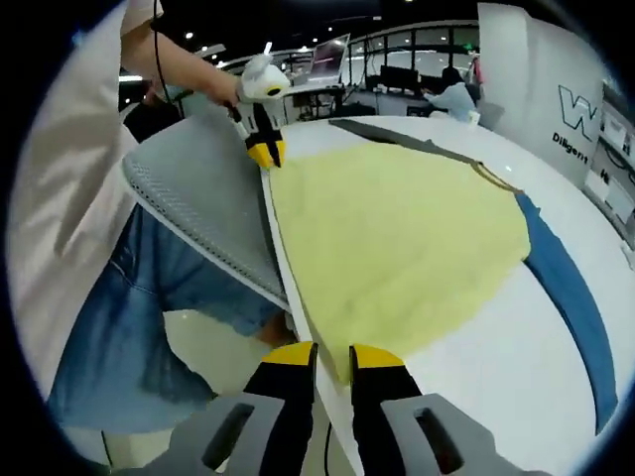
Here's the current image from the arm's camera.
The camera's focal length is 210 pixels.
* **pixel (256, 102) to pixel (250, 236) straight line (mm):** 262
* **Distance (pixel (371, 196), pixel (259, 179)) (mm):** 208
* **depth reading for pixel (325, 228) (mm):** 222
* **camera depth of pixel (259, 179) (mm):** 350
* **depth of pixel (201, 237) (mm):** 126
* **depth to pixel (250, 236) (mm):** 200
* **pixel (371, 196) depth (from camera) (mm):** 261
